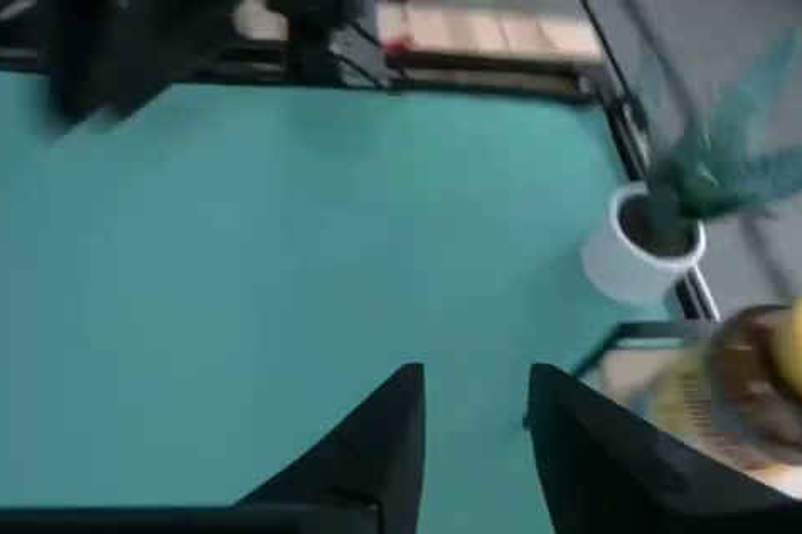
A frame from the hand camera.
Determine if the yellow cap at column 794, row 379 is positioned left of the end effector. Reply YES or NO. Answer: NO
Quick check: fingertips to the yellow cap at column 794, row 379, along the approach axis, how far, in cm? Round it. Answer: About 8 centimetres
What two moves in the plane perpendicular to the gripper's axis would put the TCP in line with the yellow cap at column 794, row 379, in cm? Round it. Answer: 12 centimetres to the right, 4 centimetres down
